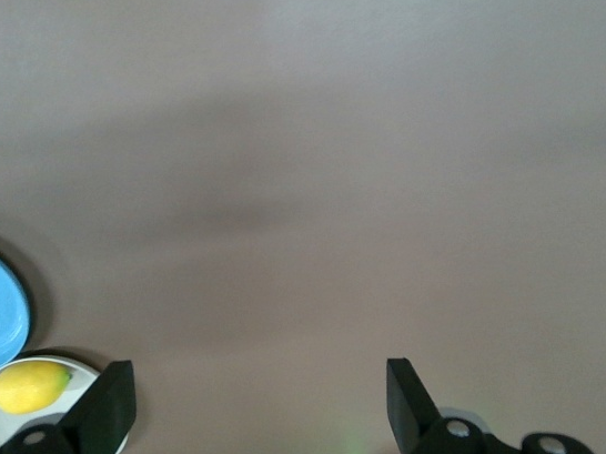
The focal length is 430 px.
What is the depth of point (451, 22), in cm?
41.4
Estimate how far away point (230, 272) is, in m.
0.516
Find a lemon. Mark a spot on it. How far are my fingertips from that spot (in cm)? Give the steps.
Where the fingertips would meet: pixel (261, 365), depth ≈ 16.4 cm
Lemon: pixel (27, 385), depth ≈ 51.9 cm
Ahead = object depth - fingertip depth = 51.9 - 16.4 = 35.5 cm
Right of the fingertips ≈ -31.0 cm
Down from the fingertips ≈ 15.6 cm
Distance = √(ahead² + right² + down²) = √(35.5² + (-31.0)² + 15.6²) = 49.6 cm
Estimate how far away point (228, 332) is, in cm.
54.6
